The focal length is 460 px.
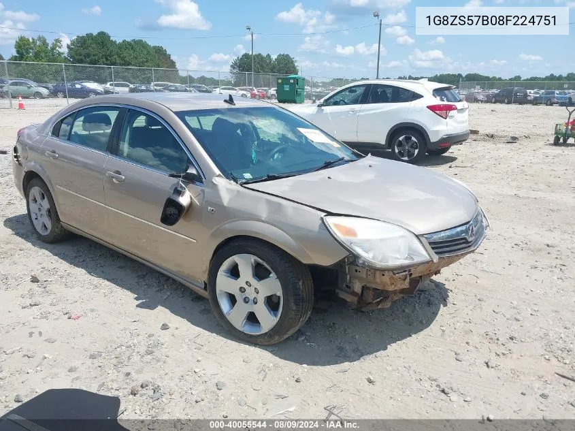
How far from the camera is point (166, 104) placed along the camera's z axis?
3.89 m

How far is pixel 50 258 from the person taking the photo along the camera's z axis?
4.79 metres

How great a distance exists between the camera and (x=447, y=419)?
8.53 feet

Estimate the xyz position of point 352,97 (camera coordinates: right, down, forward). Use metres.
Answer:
(1.50, -2.74, 10.71)

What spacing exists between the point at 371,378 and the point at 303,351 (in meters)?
0.51

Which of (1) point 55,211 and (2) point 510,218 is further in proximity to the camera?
(2) point 510,218

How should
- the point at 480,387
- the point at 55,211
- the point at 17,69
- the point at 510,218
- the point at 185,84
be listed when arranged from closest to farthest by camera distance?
the point at 480,387, the point at 55,211, the point at 510,218, the point at 17,69, the point at 185,84

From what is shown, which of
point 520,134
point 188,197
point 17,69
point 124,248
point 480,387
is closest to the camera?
point 480,387

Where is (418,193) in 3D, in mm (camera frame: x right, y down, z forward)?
(954, -158, 3361)

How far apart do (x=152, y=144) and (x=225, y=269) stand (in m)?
1.30

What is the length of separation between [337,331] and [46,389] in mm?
1958

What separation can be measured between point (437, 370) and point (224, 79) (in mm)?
34444

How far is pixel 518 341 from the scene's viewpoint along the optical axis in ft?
11.0

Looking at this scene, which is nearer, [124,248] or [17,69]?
[124,248]

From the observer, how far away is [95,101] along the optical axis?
14.9 feet

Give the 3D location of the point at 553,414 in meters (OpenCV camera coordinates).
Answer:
(1.52, 1.13, 2.63)

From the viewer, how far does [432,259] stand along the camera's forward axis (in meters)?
2.84

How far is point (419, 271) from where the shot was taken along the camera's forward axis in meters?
2.88

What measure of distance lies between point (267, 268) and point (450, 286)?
1952 millimetres

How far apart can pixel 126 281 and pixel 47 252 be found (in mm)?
1300

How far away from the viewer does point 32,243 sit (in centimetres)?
519

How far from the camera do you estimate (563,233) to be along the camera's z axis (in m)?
5.53
